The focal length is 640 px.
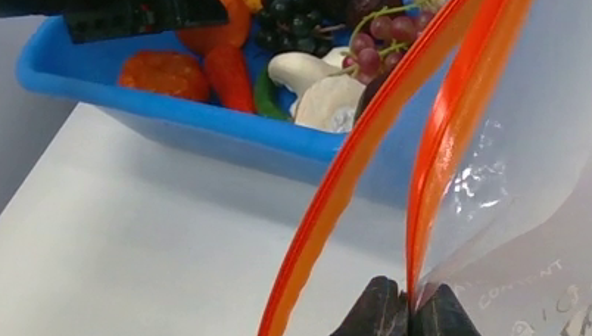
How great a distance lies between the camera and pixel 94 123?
716mm

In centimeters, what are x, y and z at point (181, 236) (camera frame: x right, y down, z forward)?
(-9.1, 5.8, 55.2)

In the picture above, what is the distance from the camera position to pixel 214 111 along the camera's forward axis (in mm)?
396

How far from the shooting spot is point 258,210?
0.523 meters

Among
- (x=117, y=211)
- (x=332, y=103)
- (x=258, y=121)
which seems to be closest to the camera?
(x=258, y=121)

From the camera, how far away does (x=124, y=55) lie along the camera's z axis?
0.618 metres

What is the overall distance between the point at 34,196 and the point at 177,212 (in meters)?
0.202

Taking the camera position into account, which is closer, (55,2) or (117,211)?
(55,2)

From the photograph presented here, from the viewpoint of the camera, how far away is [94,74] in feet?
1.972

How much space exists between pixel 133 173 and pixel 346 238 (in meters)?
0.259

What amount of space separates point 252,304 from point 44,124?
426 mm

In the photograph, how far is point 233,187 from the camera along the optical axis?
55.3 cm

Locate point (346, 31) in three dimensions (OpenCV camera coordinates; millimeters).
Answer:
(46, -117, 564)

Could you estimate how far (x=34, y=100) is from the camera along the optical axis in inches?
30.61

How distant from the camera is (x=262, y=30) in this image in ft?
1.976

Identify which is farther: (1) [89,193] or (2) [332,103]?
(1) [89,193]

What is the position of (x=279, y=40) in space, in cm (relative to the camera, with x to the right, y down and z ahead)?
(-1.2, -11.2, 58.8)

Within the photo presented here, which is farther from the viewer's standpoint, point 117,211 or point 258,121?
point 117,211

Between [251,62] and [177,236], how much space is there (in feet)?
0.586

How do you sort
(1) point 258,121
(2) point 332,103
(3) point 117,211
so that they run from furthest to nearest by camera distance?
(3) point 117,211 > (2) point 332,103 > (1) point 258,121

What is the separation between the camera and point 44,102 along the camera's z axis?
30.91 inches

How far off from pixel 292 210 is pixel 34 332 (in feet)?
0.837

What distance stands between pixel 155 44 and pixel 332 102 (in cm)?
23.5
